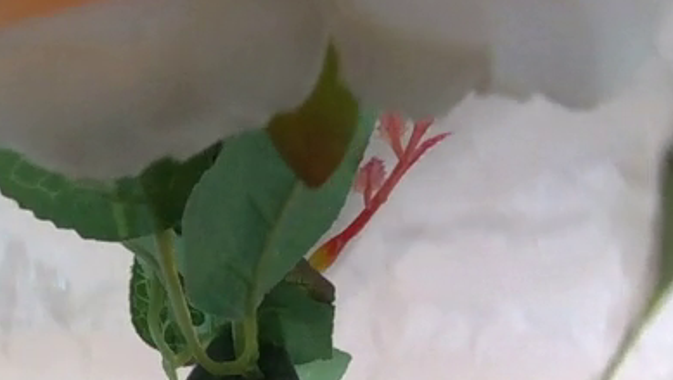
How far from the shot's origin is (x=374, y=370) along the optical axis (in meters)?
0.21

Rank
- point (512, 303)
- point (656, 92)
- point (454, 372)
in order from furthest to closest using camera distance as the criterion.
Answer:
point (454, 372) → point (512, 303) → point (656, 92)

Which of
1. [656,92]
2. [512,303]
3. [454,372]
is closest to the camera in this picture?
[656,92]

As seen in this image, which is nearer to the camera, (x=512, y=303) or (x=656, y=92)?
(x=656, y=92)

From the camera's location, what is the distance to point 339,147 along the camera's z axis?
0.10 m

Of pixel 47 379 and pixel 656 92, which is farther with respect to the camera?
pixel 47 379

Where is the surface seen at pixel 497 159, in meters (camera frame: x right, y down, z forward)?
(0.033, -0.006, 0.159)

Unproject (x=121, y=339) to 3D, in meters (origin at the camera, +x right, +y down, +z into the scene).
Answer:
(-0.055, 0.038, 0.184)

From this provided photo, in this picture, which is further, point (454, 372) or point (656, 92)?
point (454, 372)

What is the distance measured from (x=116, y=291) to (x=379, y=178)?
0.219 ft

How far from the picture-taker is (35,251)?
0.16 metres

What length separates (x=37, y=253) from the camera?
0.530 feet

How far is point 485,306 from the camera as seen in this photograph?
0.19 m

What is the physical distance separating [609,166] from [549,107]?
23 mm

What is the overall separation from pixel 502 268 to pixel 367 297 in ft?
0.11

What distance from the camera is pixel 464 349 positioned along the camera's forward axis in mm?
203

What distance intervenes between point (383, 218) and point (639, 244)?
6.2cm

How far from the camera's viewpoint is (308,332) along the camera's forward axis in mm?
137

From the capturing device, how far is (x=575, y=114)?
0.501 feet

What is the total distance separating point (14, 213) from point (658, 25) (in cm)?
13.0

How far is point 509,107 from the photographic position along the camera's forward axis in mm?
150

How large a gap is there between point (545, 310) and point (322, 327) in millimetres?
78

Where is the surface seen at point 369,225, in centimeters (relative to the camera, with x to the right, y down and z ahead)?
(0.7, 0.8, 16.8)
